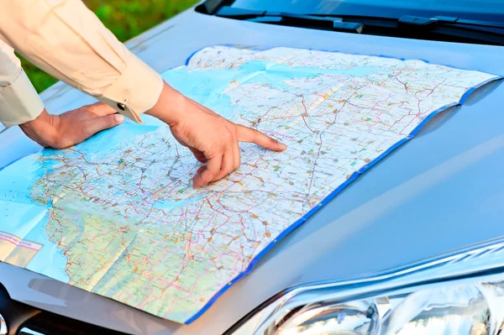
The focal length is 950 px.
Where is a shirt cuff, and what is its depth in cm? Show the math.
Pixel: (134, 90)
Edges: (118, 111), (150, 67)
Span in the image = √((150 − 118)² + (111 − 67)²) = 54 px
Actual span ≈ 9.4 cm
Depth = focal length × actual span / span in the image = 950 × 9.4 / 54 = 165.4 cm
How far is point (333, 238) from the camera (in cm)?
155.8
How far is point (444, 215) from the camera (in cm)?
156.0
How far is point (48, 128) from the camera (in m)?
1.949
